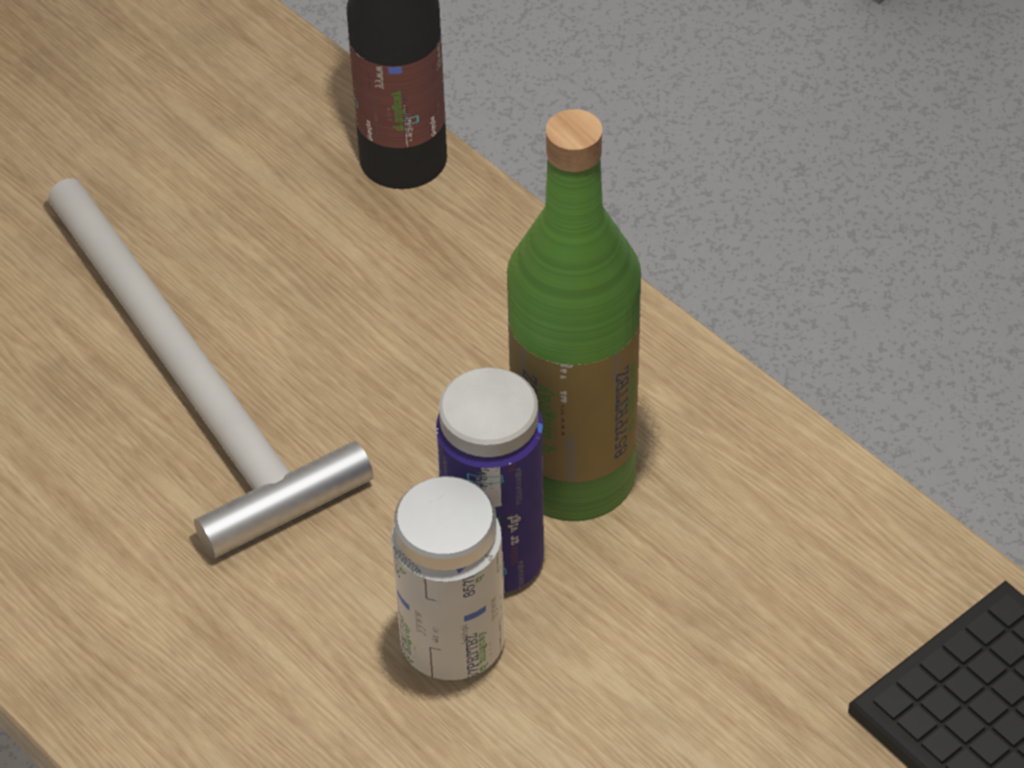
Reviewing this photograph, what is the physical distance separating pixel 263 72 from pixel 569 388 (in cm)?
46.2

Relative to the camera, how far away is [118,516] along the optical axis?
166.6 cm

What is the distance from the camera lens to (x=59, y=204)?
1803 millimetres

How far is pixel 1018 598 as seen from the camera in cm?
159.9

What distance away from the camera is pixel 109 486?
1.680m

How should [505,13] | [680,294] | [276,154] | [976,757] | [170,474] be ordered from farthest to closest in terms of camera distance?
1. [505,13]
2. [680,294]
3. [276,154]
4. [170,474]
5. [976,757]

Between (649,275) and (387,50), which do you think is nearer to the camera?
(387,50)

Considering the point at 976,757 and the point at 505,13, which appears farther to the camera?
the point at 505,13

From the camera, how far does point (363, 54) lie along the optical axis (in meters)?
1.746

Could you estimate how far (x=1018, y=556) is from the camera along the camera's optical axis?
250.0cm

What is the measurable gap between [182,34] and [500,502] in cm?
54.7

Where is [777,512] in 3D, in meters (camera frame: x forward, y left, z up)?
(1.659, -0.162, -0.078)

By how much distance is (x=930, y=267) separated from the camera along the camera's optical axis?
8.937 feet

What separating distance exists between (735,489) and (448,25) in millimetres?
1379

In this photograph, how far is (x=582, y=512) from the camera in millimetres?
1651

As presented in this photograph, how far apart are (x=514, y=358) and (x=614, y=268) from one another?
0.319ft

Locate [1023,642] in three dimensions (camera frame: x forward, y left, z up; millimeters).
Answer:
(1580, -297, -150)
